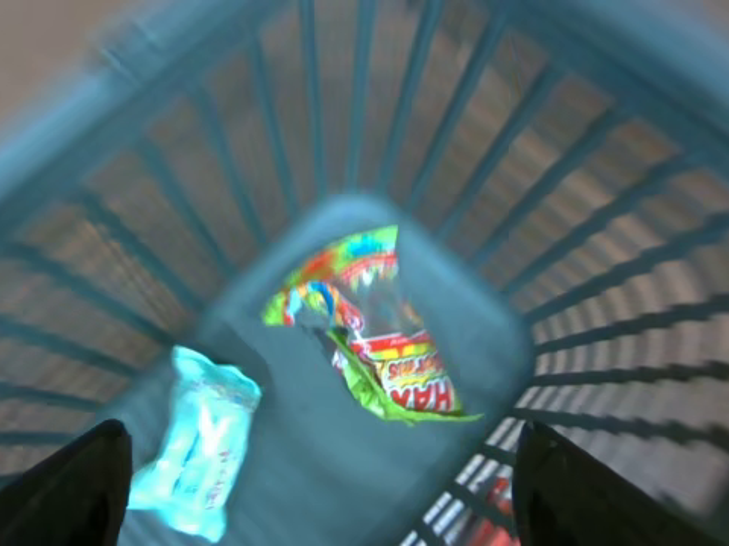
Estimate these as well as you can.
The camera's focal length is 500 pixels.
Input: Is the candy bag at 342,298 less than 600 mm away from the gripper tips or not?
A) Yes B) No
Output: A) Yes
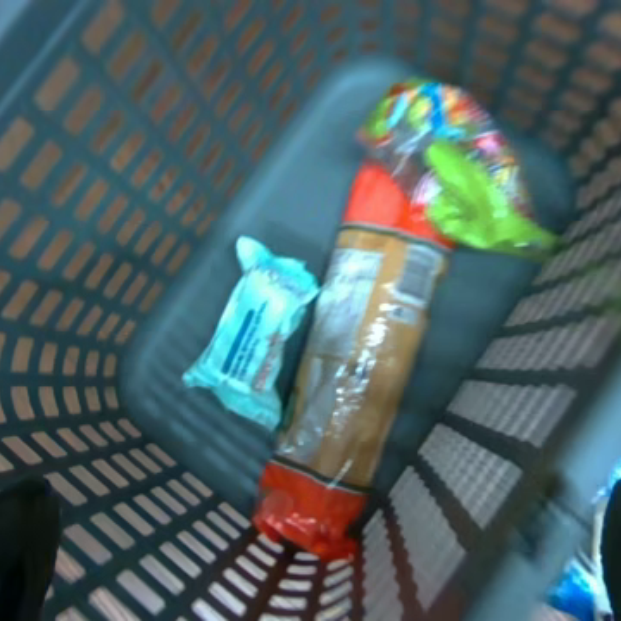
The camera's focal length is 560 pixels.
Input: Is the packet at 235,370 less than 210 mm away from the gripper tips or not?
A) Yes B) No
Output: B) No
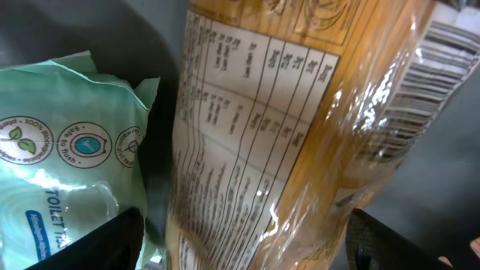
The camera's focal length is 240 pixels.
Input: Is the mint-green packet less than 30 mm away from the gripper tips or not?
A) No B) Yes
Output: A) No
